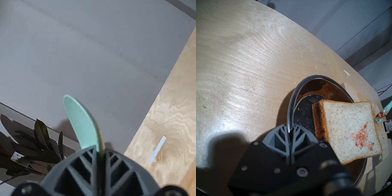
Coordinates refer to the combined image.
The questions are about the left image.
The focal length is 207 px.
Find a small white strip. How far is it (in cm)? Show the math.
Pixel: (157, 149)
Endpoints: (149, 162), (164, 136)
Apparent span = √((164 - 149)² + (162 - 136)²) = 30 px
True span ≈ 4.5 cm
Distance from the camera = focal length × true span / apparent span = 207 × 4.5 / 30 = 31.1 cm
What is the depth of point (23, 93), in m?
1.652
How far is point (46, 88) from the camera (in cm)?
166.0
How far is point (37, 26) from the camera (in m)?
1.592
